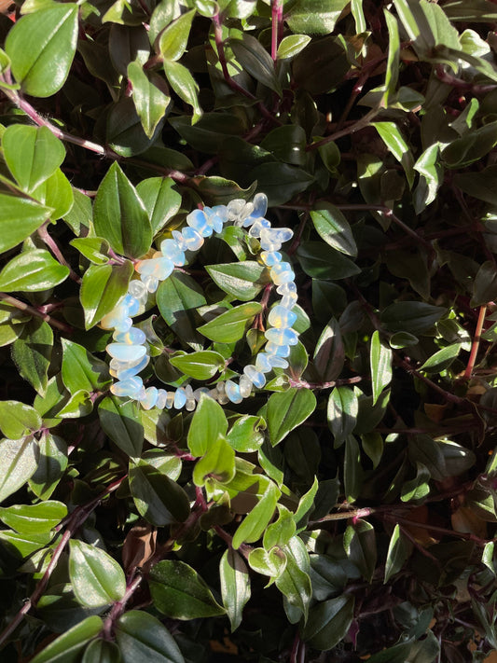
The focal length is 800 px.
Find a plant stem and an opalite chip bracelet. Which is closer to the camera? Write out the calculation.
Plant stem: at (476, 342), depth ≈ 29.8 cm
Opalite chip bracelet: at (162, 268), depth ≈ 23.5 cm
Comparison: 23.5 < 29.8
Closer: opalite chip bracelet
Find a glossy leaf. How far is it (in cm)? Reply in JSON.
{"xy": [121, 214], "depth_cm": 23.1}
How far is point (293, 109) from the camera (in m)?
0.273
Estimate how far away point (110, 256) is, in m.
0.233
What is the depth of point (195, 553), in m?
0.280
